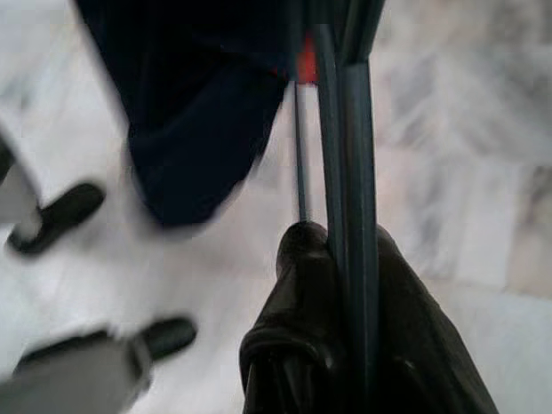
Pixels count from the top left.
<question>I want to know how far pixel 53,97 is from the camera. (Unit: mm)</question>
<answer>780 mm</answer>
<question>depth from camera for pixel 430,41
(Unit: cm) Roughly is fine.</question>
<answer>89 cm</answer>
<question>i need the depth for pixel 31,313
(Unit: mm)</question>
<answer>643 mm</answer>
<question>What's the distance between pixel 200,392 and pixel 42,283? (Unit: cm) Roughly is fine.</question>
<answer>35 cm</answer>
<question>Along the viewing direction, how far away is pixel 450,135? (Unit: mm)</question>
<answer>842 mm</answer>
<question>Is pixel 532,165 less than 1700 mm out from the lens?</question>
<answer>Yes</answer>
